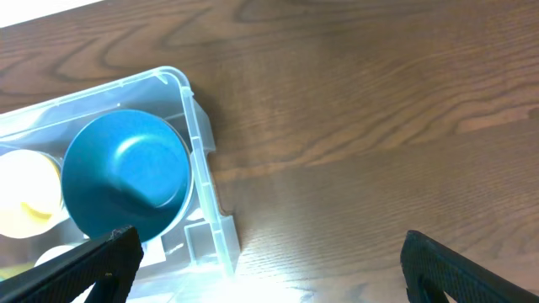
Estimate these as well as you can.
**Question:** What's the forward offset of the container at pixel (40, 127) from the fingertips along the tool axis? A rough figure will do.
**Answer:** 25 centimeters

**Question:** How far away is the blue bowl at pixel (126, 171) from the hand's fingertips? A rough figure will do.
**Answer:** 36 centimeters

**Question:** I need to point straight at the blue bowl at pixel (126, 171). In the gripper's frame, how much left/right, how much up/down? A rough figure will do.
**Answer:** 21 centimeters left; 12 centimeters down

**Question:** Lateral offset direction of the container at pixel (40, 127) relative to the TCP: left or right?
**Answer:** left

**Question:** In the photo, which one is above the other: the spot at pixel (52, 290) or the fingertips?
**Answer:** the fingertips

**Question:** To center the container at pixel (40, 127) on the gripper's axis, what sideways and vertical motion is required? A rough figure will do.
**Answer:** 29 centimeters left; 5 centimeters down

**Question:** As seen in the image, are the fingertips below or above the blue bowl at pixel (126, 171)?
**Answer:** below

